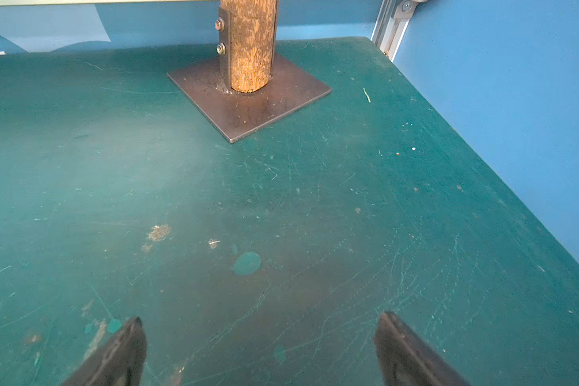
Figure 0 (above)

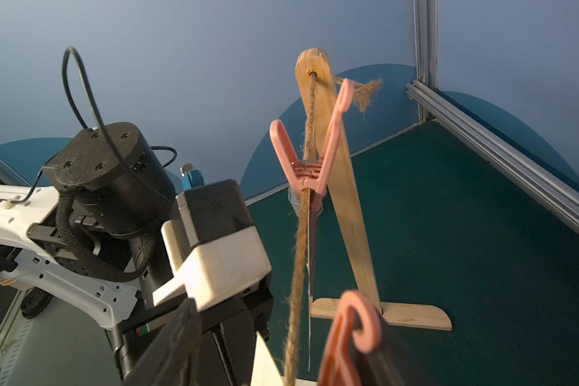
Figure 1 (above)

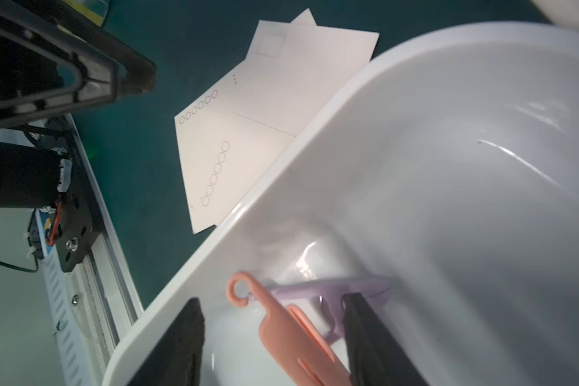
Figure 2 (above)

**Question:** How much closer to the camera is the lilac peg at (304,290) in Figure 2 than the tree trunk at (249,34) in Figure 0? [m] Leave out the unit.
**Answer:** 0.127

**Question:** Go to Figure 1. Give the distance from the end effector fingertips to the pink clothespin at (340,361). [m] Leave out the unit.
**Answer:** 0.026

